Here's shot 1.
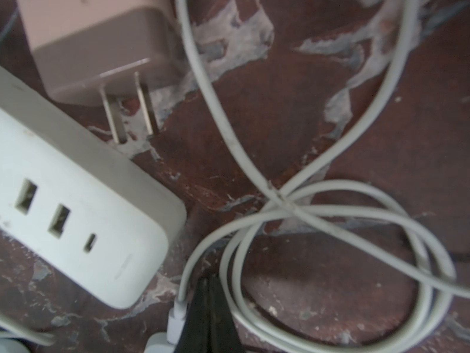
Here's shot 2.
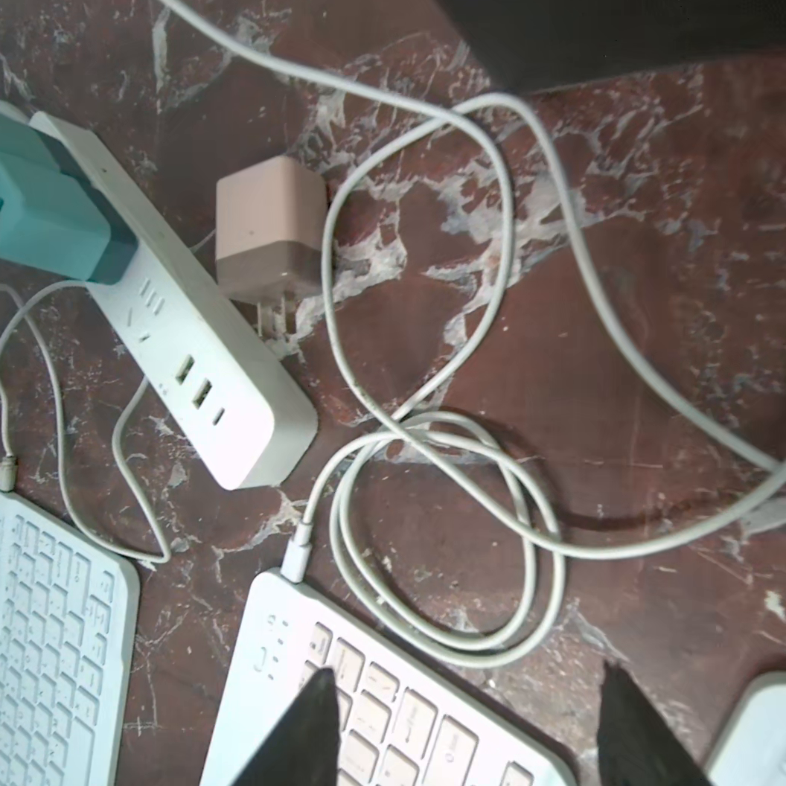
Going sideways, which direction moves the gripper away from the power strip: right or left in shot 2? right
